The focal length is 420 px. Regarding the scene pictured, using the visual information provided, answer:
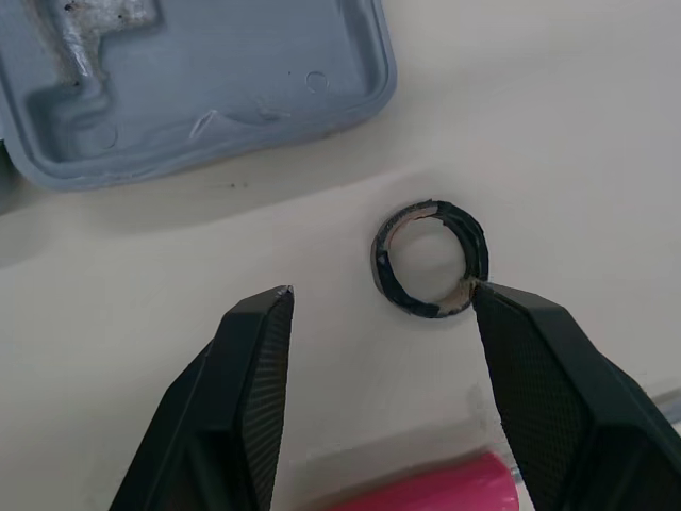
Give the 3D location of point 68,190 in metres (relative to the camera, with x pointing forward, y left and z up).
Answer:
(0.121, 0.080, 0.020)

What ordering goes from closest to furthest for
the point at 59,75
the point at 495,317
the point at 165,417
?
the point at 165,417 → the point at 495,317 → the point at 59,75

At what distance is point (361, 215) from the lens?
14.7 centimetres

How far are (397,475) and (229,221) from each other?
102 millimetres

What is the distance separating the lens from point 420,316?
0.14 meters

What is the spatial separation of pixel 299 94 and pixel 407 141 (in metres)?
0.04

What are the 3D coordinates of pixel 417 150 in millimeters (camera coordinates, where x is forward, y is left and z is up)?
(148, -27, 38)

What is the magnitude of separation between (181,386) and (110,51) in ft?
0.40

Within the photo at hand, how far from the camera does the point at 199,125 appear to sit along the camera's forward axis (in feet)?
0.44

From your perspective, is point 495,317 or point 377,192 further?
point 377,192

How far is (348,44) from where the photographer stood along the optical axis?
14.1 cm

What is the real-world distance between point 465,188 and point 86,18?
135mm

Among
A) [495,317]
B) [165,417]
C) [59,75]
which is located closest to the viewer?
[165,417]

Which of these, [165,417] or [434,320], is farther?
[434,320]

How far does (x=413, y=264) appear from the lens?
14.9cm

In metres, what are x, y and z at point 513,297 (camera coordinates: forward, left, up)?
(0.085, -0.035, -0.008)

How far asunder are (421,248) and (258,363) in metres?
0.09

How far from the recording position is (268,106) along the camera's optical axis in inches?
5.40

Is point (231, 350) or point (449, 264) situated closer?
point (231, 350)

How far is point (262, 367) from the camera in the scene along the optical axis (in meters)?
0.07

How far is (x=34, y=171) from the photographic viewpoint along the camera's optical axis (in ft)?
0.39

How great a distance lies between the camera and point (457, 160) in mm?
149

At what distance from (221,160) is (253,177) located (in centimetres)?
1.2
